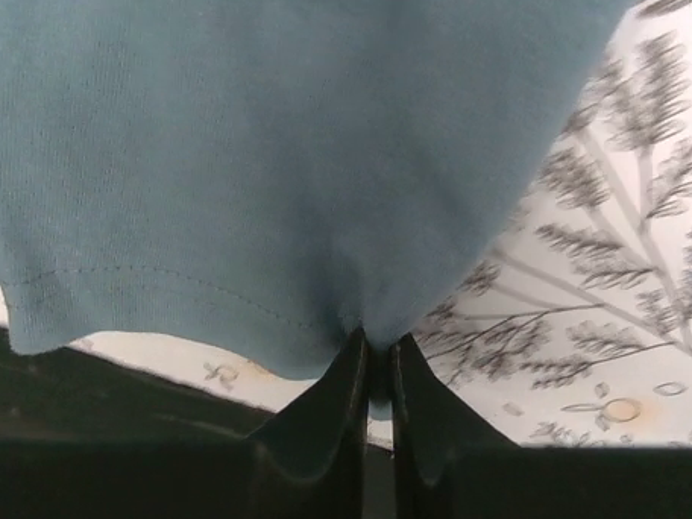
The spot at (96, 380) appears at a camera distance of 7.4 inches.
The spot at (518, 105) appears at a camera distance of 4.2 inches.
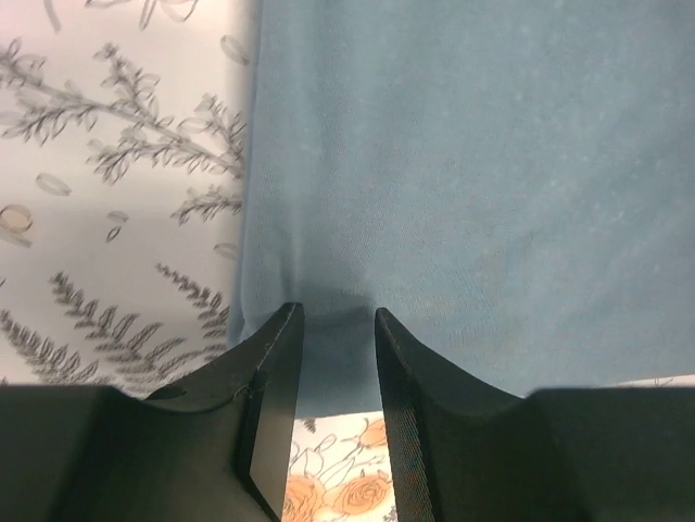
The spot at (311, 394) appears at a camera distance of 6.6 inches.
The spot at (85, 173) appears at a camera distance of 4.6 inches.
